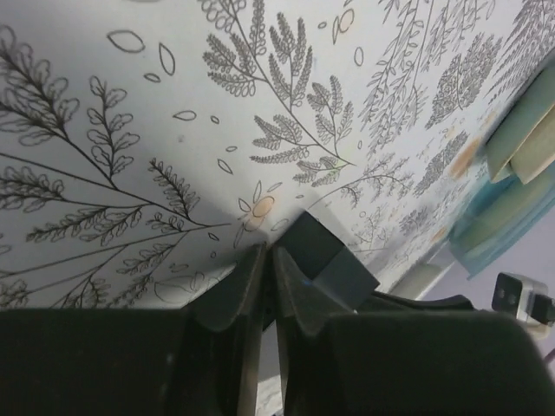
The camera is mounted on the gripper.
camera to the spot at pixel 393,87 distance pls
That's 13.6 cm.

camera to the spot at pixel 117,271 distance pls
That's 10.0 cm.

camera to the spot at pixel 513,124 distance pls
That's 29.9 cm.

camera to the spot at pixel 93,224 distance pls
That's 8.3 cm.

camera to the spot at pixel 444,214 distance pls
That's 44.9 cm.

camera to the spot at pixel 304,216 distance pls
That's 15.5 cm.

